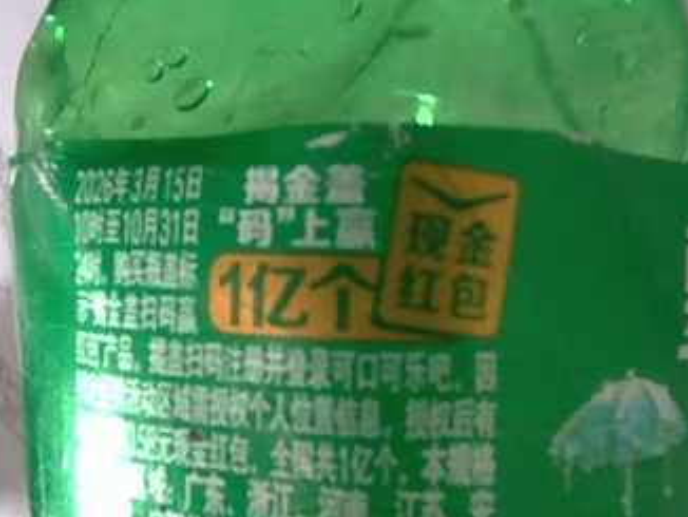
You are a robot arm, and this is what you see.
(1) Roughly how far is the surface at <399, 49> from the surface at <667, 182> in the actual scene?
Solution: 22 mm.
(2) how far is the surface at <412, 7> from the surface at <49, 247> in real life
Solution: 32 mm.
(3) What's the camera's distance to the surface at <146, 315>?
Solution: 58 mm.
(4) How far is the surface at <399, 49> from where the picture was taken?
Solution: 61 mm.
